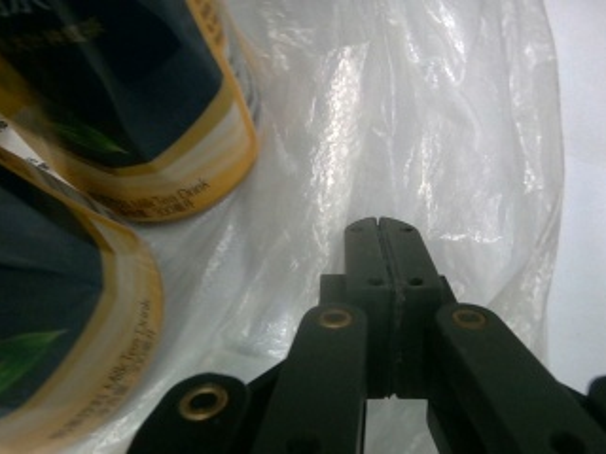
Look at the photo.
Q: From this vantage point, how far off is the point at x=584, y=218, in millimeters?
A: Around 113 millimeters.
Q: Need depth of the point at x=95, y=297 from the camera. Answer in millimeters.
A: Around 81 millimeters.
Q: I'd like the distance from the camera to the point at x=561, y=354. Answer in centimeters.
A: Around 9.9 centimeters.
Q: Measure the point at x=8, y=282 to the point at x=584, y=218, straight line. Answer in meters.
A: Around 0.135 meters.
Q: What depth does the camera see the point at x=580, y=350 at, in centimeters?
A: Around 9.9 centimeters.
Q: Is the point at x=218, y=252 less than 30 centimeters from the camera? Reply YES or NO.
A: YES.
